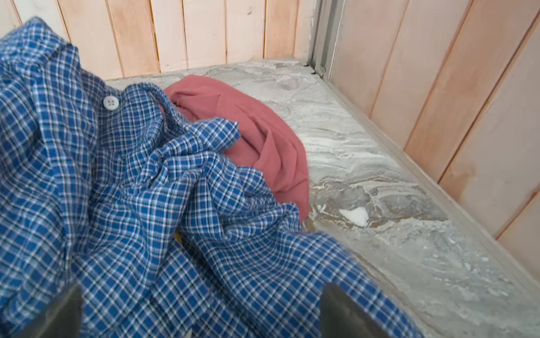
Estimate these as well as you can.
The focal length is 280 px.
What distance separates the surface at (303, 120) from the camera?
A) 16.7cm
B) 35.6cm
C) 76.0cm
B)
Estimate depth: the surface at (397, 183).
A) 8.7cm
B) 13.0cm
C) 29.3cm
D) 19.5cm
C)
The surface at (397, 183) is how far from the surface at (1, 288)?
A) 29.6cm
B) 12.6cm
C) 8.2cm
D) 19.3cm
A)
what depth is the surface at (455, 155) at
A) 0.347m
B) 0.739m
A)
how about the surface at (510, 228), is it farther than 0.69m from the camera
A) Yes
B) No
B)
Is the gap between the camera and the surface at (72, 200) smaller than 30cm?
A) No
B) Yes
B)
